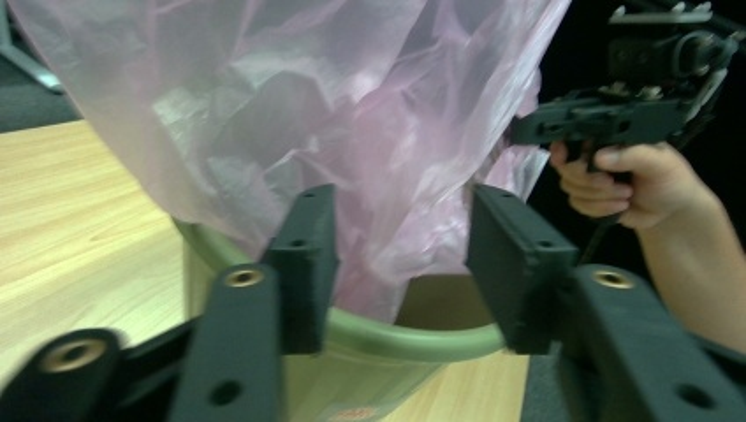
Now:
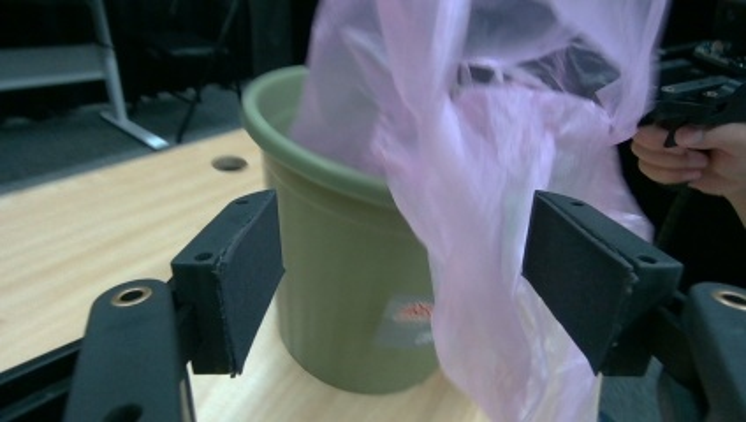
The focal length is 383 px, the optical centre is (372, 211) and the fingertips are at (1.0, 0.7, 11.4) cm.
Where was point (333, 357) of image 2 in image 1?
out of view
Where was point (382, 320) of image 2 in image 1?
[317, 419]
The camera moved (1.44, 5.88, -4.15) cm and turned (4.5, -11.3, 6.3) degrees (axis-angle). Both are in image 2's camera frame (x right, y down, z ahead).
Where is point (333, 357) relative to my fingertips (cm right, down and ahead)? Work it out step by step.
Match in image 1: out of view, so can't triangulate
Estimated depth ≈ 27.5 cm
Right of the camera ≈ -2.9 cm
Down from the camera ≈ 10.6 cm
Offset = (right, down, depth) − fingertips = (-2.9, 10.6, 27.5) − (1.0, 0.7, 11.4) = (-3.9, 9.9, 16.1) cm
Between the fingers? no
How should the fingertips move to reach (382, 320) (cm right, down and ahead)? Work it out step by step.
Match in image 1: (317, 419)
Lens distortion: small
With the camera's turn undone = (317, 419) rotated by (-4.5, 11.3, -6.3) degrees = (418, 460)
Parallax in y = 460 − 320 = 140 px
Pixels from centre = 460 − 211 = 249 px
Depth = (focal length × move down − pixels from centre × move ahead) / parallax = (383 × 5.88 − 249 × (-4.15)) / 140 = (2252.04 − (-1033.35)) / 140 = 3285.39 / 140 = 23.5 cm
Right of the camera = (x − centre x) × depth / focal length = (382 − 372) × 23.5 / 383 = 0.6 cm
Down from the camera = (y − centre y) × depth / focal length = (320 − 211) × 23.5 / 383 = 6.7 cm
Offset = (right, down, depth) − fingertips = (0.6, 6.7, 23.5) − (1.0, 0.7, 11.4) = (-0.4, 6.0, 12.1) cm
Between the fingers? no
